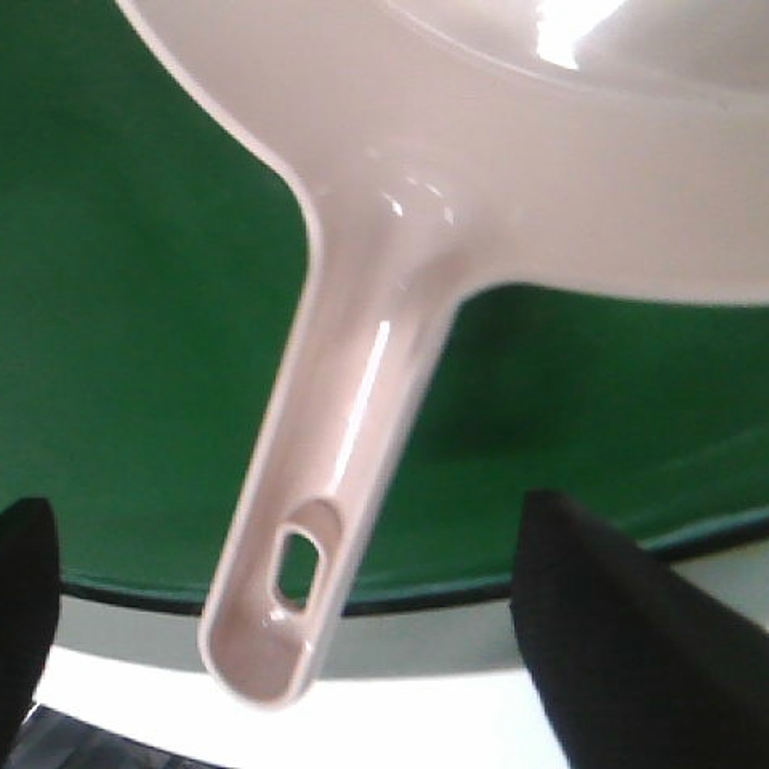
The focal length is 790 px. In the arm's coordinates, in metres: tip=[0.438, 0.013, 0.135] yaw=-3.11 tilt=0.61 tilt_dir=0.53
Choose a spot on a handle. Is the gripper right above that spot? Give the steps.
Handle: at (337, 433)
Spot straight below the gripper: (407, 387)
Gap right in the picture: about -0.012 m
Gap up in the picture: about -0.016 m
Picture right, in the arm's axes = (cos(yaw), sin(yaw)) = (cos(-3.11), sin(-3.11)) = (-1.000, -0.032)
Picture up, in the arm's axes = (-sin(yaw), cos(yaw)) = (0.032, -1.000)
Move = gap right * picture right + gap up * picture up = -0.012 * (-1.000, -0.032) + (-0.016) * (0.032, -1.000) = (0.011, 0.016) m
Target = tip + move = (0.438, 0.013) + (0.011, 0.016) = (0.449, 0.029) m
Distance to move = sqrt(0.011^2 + 0.016^2) = 0.019 m
Lined up (within 0.02 m)? 0.019 < 0.02, so yes
